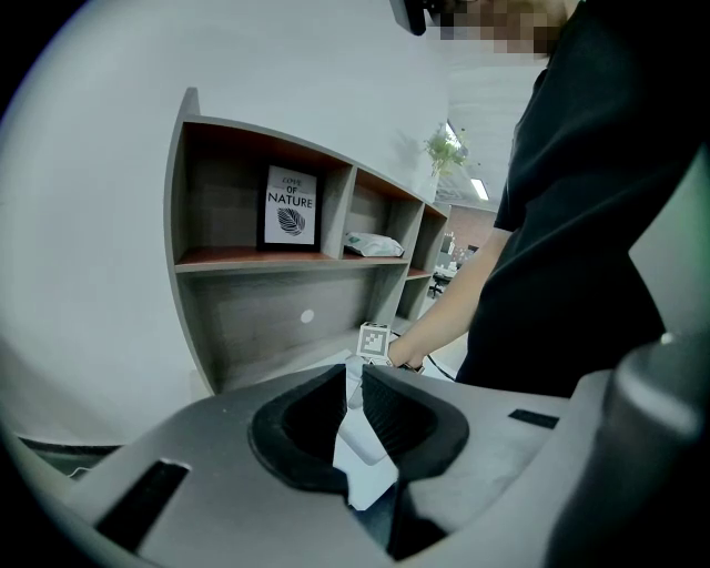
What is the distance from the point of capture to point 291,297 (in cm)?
47.6

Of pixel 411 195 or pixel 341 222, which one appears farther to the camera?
pixel 411 195

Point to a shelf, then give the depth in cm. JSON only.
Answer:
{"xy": [223, 261], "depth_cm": 23.0}

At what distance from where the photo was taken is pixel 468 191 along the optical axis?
3.610 meters

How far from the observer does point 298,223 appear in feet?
1.233

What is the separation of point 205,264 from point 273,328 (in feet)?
1.024

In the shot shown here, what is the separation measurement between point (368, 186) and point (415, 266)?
49.6 centimetres

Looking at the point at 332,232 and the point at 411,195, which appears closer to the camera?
the point at 332,232

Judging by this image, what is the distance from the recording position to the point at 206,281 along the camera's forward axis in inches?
12.06

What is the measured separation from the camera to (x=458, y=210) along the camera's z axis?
13.541 ft

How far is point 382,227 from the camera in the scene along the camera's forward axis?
0.617 m

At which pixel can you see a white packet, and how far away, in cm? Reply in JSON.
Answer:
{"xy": [372, 245], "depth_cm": 46.2}

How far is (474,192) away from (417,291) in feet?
15.020

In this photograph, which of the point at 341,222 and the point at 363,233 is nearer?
the point at 341,222

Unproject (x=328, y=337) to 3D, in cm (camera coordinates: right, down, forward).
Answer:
(-10.3, 21.3, 63.2)

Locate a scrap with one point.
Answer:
(365, 460)

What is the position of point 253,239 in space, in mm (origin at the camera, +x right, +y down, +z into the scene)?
(-235, -103, 346)

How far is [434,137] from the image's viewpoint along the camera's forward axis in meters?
0.488

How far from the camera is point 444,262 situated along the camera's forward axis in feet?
8.399

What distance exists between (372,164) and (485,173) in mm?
3860
